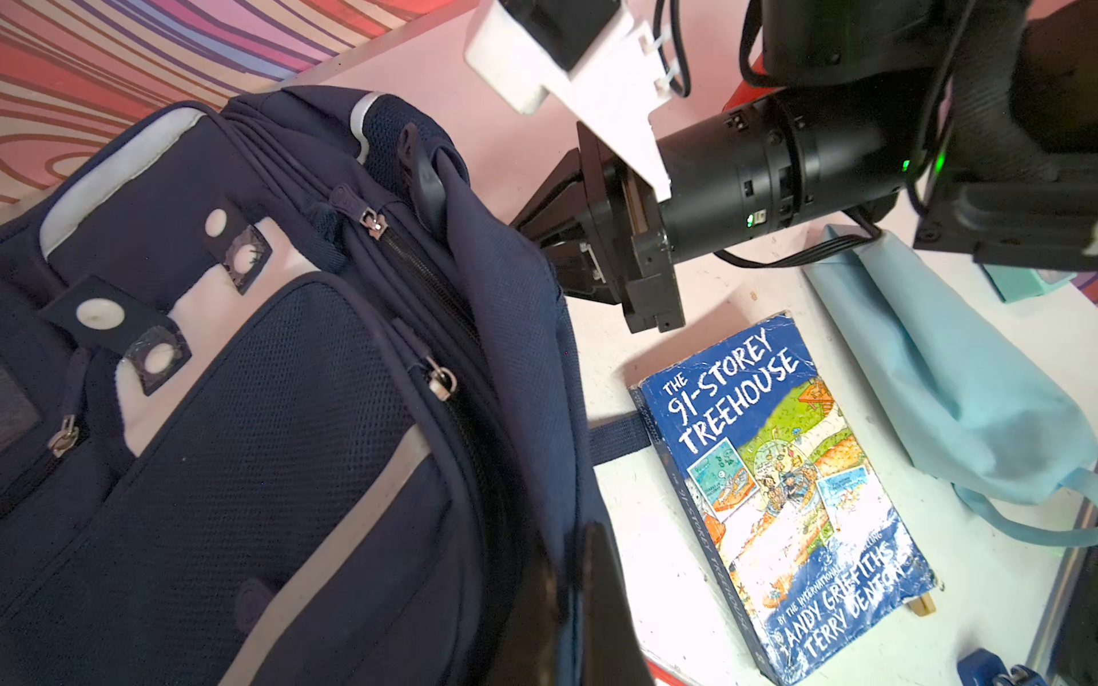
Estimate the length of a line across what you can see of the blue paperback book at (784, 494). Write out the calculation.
Physical size ≈ 13.2 cm
Edge pixels: (700, 541), (862, 452)
Size in pixels = √((862 - 700)² + (541 - 452)²) = 185 px
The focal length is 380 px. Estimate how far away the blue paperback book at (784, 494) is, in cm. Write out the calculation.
Distance from the camera = focal length × physical size / size in pixels = 380 × 13.2 / 185 = 27.1 cm
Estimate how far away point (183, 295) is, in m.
0.201
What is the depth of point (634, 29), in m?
0.124
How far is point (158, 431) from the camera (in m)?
0.161
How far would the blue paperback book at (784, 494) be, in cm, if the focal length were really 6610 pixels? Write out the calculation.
Distance from the camera = focal length × physical size / size in pixels = 6610 × 13.2 / 185 = 471.6 cm
